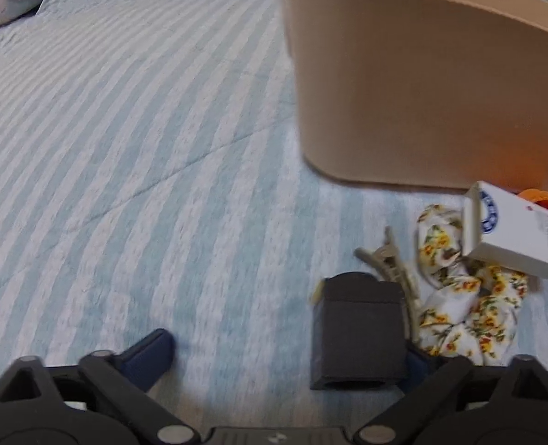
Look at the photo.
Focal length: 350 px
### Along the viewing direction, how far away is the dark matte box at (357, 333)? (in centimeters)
That's 11.6 centimeters.

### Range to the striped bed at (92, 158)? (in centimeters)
21.6 centimeters from the camera.

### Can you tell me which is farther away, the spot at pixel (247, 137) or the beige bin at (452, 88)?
It's the spot at pixel (247, 137).

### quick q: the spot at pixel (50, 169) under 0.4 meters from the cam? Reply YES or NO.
YES

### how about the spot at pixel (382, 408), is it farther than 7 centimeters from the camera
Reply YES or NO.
YES

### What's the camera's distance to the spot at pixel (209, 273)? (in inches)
Around 6.4 inches.

